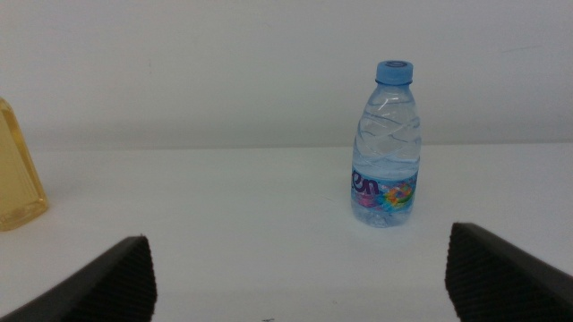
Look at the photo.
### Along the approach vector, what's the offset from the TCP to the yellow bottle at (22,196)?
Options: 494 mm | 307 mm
307 mm

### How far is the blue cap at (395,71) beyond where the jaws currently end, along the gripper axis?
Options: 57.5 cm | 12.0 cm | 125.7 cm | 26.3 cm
26.3 cm

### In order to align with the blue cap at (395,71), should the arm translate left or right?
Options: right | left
right

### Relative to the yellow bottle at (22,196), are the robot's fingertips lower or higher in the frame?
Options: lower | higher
lower

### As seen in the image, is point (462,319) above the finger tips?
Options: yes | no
no

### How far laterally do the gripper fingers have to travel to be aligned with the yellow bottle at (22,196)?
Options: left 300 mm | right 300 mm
left 300 mm

